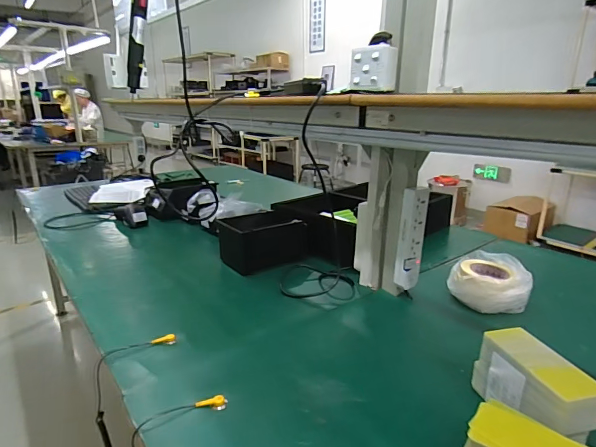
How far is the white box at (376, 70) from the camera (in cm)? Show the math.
Opposite edges: (350, 67), (396, 67)
Physical size: about 9.3 cm
Size in the image = 396 - 350 = 46 px
Focal length: about 390 px
Distance = focal length * physical size / size in the image = 390 * 9.3 / 46 = 78.8 cm
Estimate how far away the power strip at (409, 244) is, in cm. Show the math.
Opposite edges: (417, 186), (403, 290)
Physical size: about 22.8 cm
Size in the image = sqrt((417 - 403)^2 + (290 - 186)^2) = 105 px
Distance = focal length * physical size / size in the image = 390 * 22.8 / 105 = 84.7 cm
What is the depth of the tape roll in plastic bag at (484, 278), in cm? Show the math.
Opposite edges: (446, 281), (533, 281)
Physical size: about 20.3 cm
Size in the image = 533 - 446 = 87 px
Distance = focal length * physical size / size in the image = 390 * 20.3 / 87 = 91.0 cm
